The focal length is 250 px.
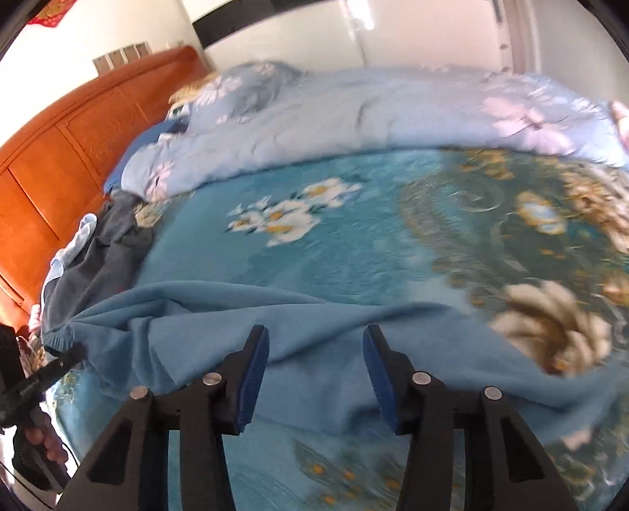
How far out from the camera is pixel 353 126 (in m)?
0.446

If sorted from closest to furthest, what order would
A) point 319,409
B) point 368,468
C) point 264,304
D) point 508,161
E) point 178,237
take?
point 368,468
point 319,409
point 264,304
point 508,161
point 178,237

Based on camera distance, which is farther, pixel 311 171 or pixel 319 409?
pixel 311 171

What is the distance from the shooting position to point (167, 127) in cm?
80.5

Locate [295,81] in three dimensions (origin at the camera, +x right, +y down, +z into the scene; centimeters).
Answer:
(-10.5, -97.0, 115.9)

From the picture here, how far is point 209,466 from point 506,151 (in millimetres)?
548

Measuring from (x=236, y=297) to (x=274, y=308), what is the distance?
53mm

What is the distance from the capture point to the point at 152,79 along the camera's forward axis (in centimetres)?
86.1

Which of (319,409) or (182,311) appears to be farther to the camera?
(182,311)

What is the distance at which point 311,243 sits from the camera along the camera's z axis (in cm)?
32.7

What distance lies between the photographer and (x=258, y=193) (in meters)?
0.469

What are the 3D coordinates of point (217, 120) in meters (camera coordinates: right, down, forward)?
(-0.373, -0.529, 0.829)

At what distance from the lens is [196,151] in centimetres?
64.4

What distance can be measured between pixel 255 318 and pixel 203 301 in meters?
0.079

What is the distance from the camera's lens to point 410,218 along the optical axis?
0.302 m

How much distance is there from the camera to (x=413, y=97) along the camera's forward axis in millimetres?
467

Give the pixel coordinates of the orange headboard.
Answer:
[69, 149]

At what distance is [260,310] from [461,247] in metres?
0.223
